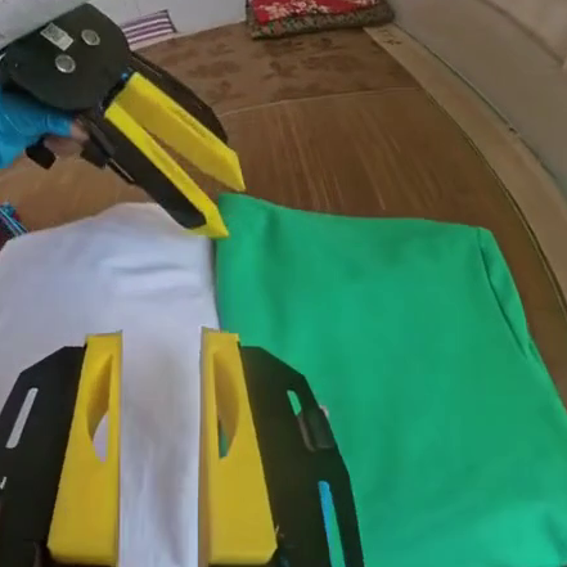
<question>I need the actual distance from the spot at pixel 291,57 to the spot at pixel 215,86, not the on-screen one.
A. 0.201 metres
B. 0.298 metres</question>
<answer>B</answer>
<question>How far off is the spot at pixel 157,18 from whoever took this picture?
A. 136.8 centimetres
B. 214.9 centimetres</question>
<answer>A</answer>
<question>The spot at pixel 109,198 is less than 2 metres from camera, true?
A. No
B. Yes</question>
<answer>B</answer>
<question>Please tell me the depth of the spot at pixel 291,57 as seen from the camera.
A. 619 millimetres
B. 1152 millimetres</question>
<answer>B</answer>
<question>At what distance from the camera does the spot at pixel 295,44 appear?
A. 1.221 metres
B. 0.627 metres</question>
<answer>A</answer>
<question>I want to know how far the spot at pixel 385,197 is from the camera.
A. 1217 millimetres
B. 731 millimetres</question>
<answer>B</answer>
